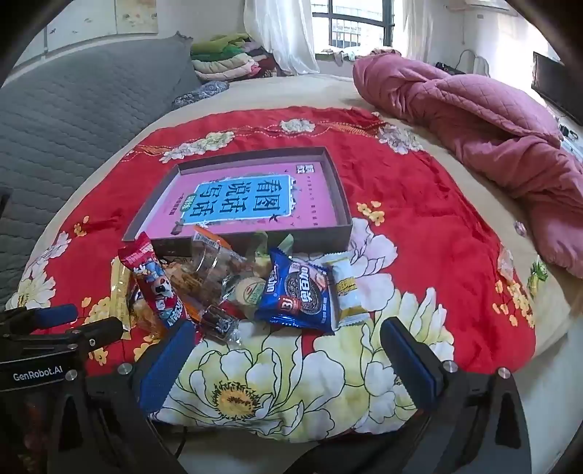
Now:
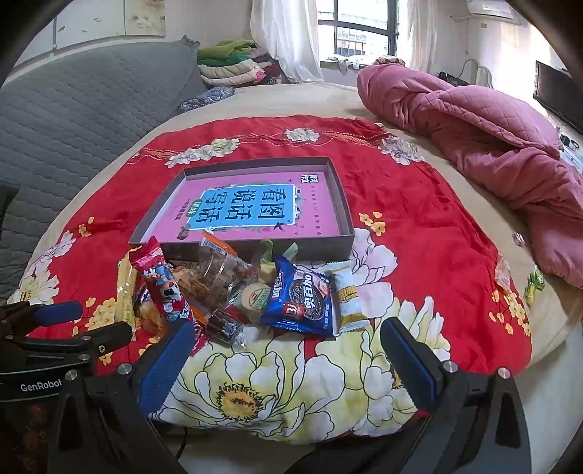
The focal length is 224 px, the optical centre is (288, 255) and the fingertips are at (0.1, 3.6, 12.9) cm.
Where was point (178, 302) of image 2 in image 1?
[170, 299]
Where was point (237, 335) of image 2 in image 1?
[232, 332]
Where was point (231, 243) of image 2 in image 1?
[225, 236]
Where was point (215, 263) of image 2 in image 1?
[207, 257]
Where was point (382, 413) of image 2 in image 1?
[384, 410]
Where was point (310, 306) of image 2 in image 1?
[307, 299]
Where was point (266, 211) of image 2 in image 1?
[261, 203]
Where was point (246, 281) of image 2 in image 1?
[241, 275]
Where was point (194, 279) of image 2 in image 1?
[186, 275]
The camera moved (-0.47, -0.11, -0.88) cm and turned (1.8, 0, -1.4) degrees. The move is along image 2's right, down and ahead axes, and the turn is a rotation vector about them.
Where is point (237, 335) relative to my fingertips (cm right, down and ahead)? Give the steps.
Same point in image 1: (232, 332)
Lens distortion: small
Without the rotation = (232, 332) rotated by (-1.8, 0, 1.4) degrees = (229, 339)
Parallax in x = 229 - 237 = -8 px, too small to triangulate
Estimated depth: about 19.3 cm
Right of the camera: about -4.7 cm
Down from the camera: about 7.4 cm
From the fingertips = (right, down, depth) - fingertips = (-4.7, 7.4, 19.3) - (0.1, 3.6, 12.9) = (-4.8, 3.8, 6.4) cm
Is that point where the fingertips would close? no
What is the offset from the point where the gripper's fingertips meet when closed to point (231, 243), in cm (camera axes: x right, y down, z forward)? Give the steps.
Same point in image 1: (225, 236)
Lens distortion: small
Without the rotation = (225, 236) rotated by (-1.8, 0, 1.4) degrees = (226, 242)
Parallax in x = 226 - 231 = -5 px, too small to triangulate
Estimated depth: about 24.9 cm
Right of the camera: about -6.5 cm
Down from the camera: about -1.3 cm
From the fingertips = (right, down, depth) - fingertips = (-6.5, -1.3, 24.9) - (0.1, 3.6, 12.9) = (-6.6, -4.9, 12.0) cm
Is that point where the fingertips would close? no
